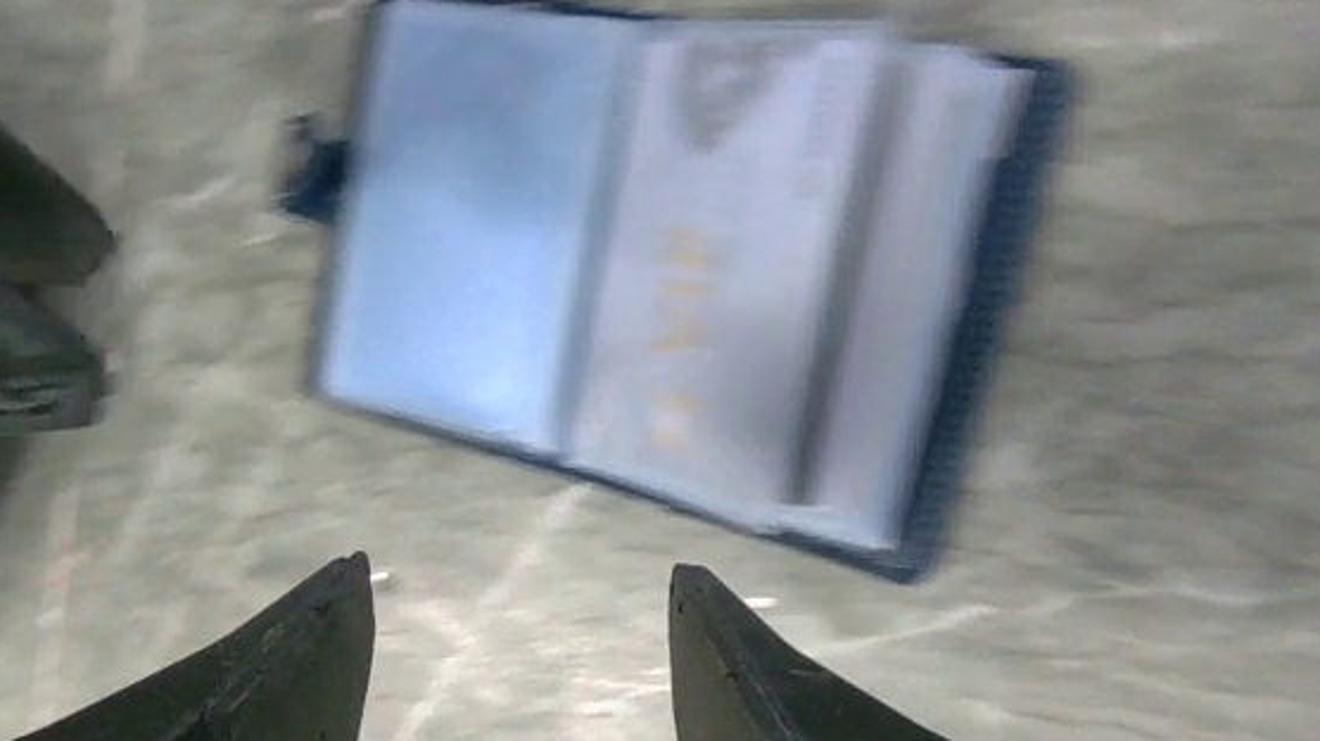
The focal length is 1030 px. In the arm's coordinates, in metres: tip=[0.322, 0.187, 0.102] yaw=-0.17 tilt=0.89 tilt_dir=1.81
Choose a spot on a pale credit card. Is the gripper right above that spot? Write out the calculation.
Pale credit card: at (715, 269)
Going straight down, the gripper lands at: (692, 518)
Gap right in the picture ≈ 0.006 m
Gap up in the picture ≈ 0.051 m
Picture right, in the arm's axes = (cos(yaw), sin(yaw)) = (cos(-0.17), sin(-0.17)) = (0.986, -0.169)
Picture up, in the arm's axes = (-sin(yaw), cos(yaw)) = (0.169, 0.986)
Move = gap right × picture right + gap up × picture up = 0.006 × (0.986, -0.169) + 0.051 × (0.169, 0.986) = (0.015, 0.049) m
Goal = tip + move = (0.322, 0.187) + (0.015, 0.049) = (0.337, 0.236) m
Length of the move = √(0.015² + 0.049²) = 0.051 m
Lined up (within 0.02 m)? 0.051 ≥ 0.02, so no
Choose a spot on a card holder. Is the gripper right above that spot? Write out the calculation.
Card holder: at (680, 219)
Going straight down, the gripper lands at: (692, 518)
Gap right in the picture ≈ -0.002 m
Gap up in the picture ≈ 0.061 m
Picture right, in the arm's axes = (cos(yaw), sin(yaw)) = (cos(-0.17), sin(-0.17)) = (0.986, -0.169)
Picture up, in the arm's axes = (-sin(yaw), cos(yaw)) = (0.169, 0.986)
Move = gap right × picture right + gap up × picture up = -0.002 × (0.986, -0.169) + 0.061 × (0.169, 0.986) = (0.008, 0.060) m
Goal = tip + move = (0.322, 0.187) + (0.008, 0.060) = (0.330, 0.247) m
Length of the move = √(0.008² + 0.060²) = 0.061 m
Lined up (within 0.02 m)? 0.061 ≥ 0.02, so no
